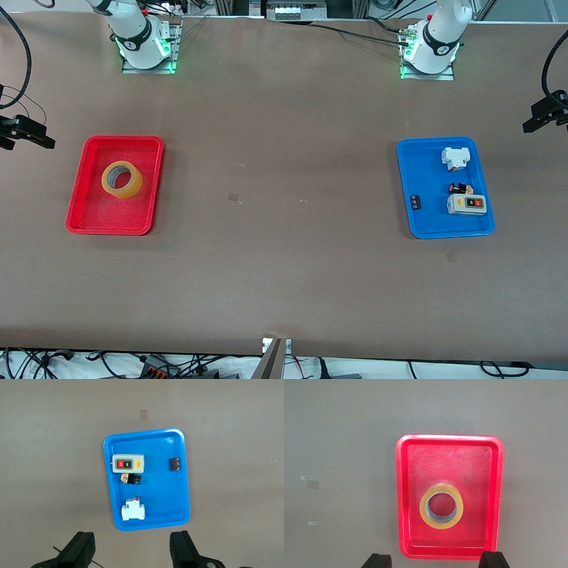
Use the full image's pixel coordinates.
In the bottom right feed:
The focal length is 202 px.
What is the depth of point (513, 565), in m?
0.59
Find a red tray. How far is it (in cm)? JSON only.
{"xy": [409, 471], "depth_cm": 53.1}
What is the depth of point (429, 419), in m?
0.50
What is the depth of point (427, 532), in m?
0.57
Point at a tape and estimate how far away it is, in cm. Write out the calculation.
Pixel: (426, 512)
Edges: (426, 522), (458, 490)
Span in pixels = sqrt((458 - 426)**2 + (522 - 490)**2) = 45 px
True span ~ 11.3 cm
Depth = focal length * true span / span in pixels = 202 * 11.3 / 45 = 50.7 cm
